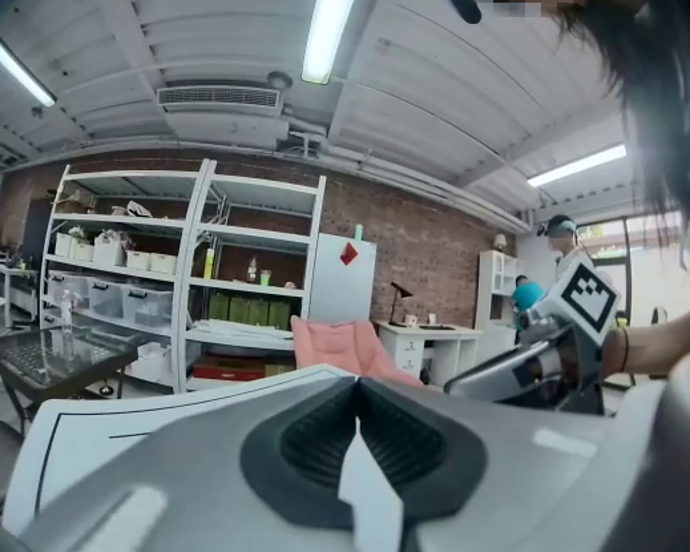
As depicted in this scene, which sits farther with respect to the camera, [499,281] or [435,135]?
[499,281]

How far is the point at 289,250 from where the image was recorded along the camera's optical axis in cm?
217.8

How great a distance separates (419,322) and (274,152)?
2843 mm

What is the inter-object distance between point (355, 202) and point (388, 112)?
3.644 feet

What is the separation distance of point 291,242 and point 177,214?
1564 mm

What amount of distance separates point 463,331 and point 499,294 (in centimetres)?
117.6

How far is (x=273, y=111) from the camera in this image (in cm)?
158.4

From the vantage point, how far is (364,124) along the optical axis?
1.959 meters

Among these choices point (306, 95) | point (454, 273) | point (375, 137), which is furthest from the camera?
point (454, 273)

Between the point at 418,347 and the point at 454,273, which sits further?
the point at 454,273

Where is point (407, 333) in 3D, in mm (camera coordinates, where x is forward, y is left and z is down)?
(1899, -621, 571)

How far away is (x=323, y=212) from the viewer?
2.345 metres

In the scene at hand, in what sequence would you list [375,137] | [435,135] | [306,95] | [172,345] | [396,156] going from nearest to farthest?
[172,345] → [306,95] → [435,135] → [375,137] → [396,156]

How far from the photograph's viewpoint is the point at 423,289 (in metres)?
2.660

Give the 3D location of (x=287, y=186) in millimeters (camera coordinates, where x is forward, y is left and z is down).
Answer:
(1587, 483, -752)

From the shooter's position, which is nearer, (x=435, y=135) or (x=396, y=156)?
(x=435, y=135)

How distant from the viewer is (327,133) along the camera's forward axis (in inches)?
78.46

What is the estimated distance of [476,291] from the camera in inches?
114.89

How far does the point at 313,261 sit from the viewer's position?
159.6cm

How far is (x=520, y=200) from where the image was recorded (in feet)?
8.914

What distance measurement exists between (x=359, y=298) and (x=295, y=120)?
76.99 inches

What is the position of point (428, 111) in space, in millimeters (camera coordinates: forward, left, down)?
(1627, -841, -1700)

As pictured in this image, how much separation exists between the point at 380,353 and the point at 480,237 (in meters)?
2.907
